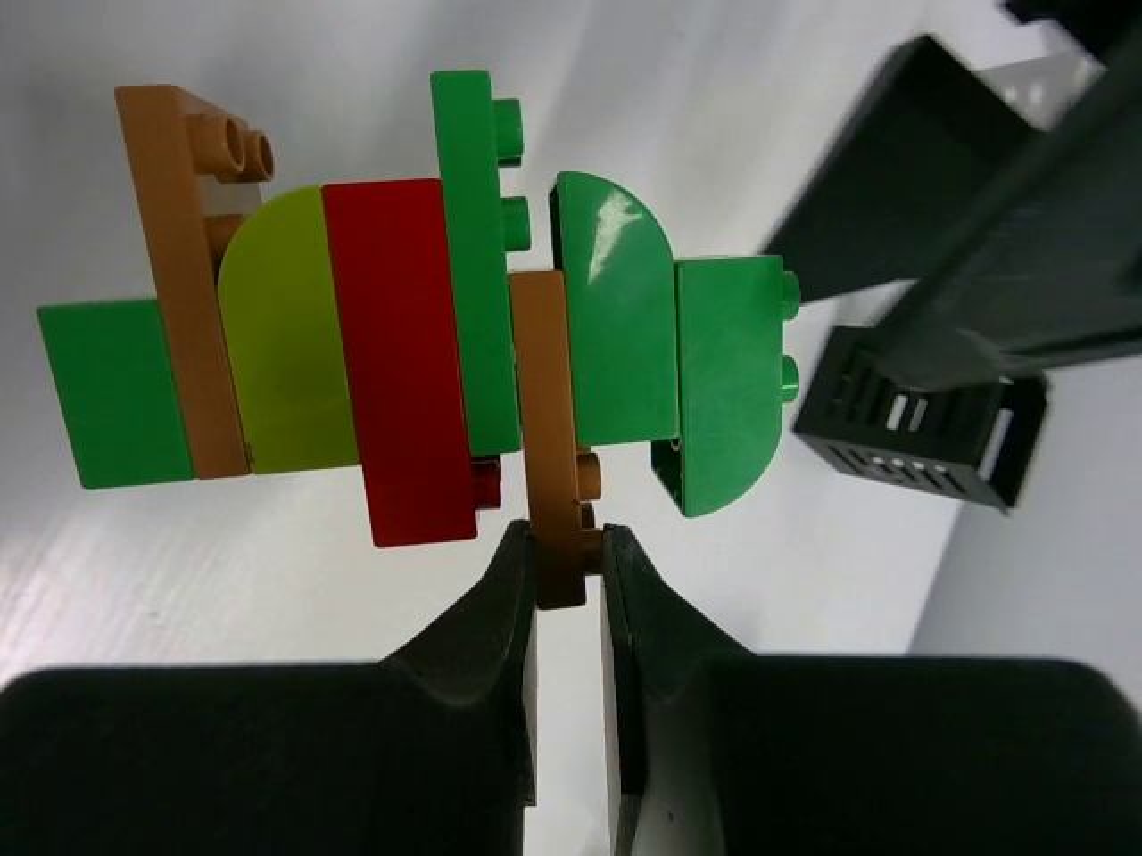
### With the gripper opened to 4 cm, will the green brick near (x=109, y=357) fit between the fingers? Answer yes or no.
Yes.

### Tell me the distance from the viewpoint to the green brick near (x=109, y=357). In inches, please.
4.5 in.

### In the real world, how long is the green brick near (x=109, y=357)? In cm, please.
3.1 cm.

